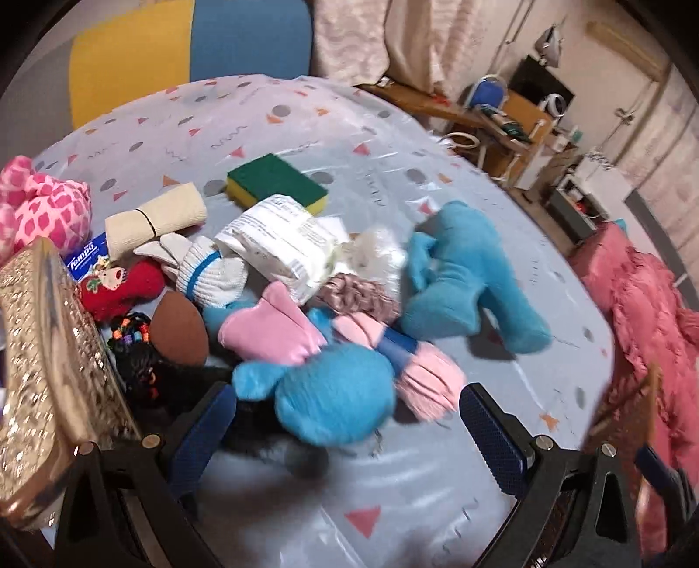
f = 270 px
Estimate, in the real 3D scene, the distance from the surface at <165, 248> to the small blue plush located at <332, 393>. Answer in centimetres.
18.8

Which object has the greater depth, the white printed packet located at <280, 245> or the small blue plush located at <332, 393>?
white printed packet

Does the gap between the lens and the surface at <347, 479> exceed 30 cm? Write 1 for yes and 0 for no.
0

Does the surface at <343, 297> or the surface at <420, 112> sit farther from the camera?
surface at <420, 112>

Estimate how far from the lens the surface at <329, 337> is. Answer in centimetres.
17.9

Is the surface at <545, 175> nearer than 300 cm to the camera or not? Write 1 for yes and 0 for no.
1

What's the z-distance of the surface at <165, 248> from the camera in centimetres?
19.1

